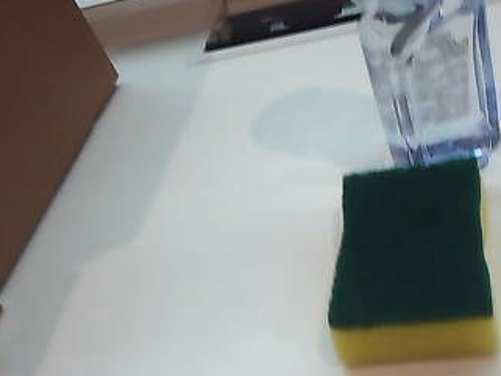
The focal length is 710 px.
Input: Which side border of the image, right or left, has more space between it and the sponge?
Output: left
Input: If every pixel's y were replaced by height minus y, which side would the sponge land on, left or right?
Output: right
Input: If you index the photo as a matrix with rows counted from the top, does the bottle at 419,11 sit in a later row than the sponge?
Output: no
